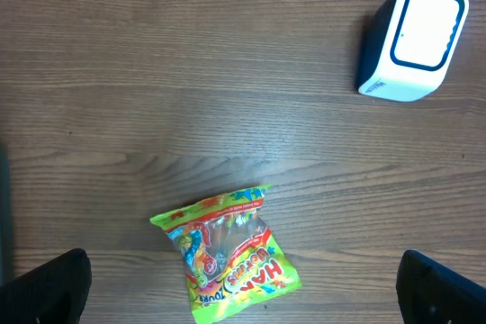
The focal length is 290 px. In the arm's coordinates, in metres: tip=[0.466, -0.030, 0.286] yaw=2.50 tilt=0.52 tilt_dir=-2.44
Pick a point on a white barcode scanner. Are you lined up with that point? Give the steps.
White barcode scanner: pixel (413, 35)
Spot straight below the gripper: (211, 202)
Error right in the image ≈ 0.232 m
Error up in the image ≈ 0.198 m
Image right, in the arm's axes = (cos(yaw), sin(yaw)) = (cos(2.50), sin(2.50)) = (-0.801, 0.598)
Image up, in the arm's axes = (-sin(yaw), cos(yaw)) = (-0.598, -0.801)
Move = error right · image right + error up · image up = 0.232 · (-0.801, 0.598) + 0.198 · (-0.598, -0.801) = (-0.304, -0.020) m
Goal = tip + move = (0.466, -0.030) + (-0.304, -0.020) = (0.162, -0.050) m
Length of the move = √((-0.304)² + (-0.020)²) = 0.305 m
Lined up (within 0.02 m)? 0.305 ≥ 0.02, so no
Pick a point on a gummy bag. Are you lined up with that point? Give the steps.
Gummy bag: pixel (241, 274)
Spot straight below the gripper: (211, 202)
Error right in the image ≈ 0.039 m
Error up in the image ≈ -0.088 m
Image right, in the arm's axes = (cos(yaw), sin(yaw)) = (cos(2.50), sin(2.50)) = (-0.801, 0.598)
Image up, in the arm's axes = (-sin(yaw), cos(yaw)) = (-0.598, -0.801)
Move = error right · image right + error up · image up = 0.039 · (-0.801, 0.598) + (-0.088) · (-0.598, -0.801) = (0.021, 0.094) m
Goal = tip + move = (0.466, -0.030) + (0.021, 0.094) = (0.487, 0.064) m
Length of the move = √(0.021² + 0.094²) = 0.096 m
Lined up (within 0.02 m)? 0.096 ≥ 0.02, so no
